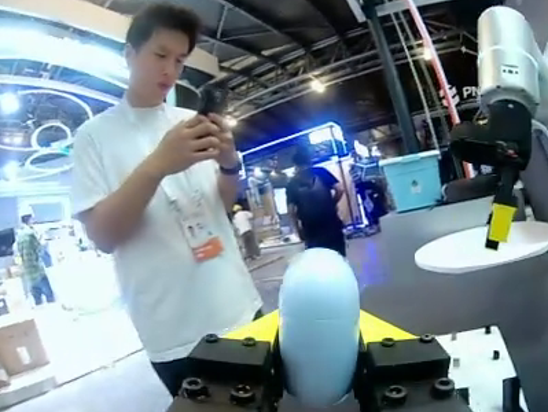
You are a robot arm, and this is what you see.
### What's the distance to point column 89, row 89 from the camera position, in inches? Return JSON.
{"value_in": 117.9}

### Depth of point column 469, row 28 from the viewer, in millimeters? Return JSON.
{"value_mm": 3986}

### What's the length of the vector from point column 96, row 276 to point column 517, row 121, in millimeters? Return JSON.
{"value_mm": 5235}

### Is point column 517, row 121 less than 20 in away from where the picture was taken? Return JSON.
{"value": true}

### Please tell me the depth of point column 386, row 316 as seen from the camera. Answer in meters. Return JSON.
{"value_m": 0.563}

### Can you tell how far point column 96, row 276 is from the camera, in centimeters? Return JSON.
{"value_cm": 410.3}

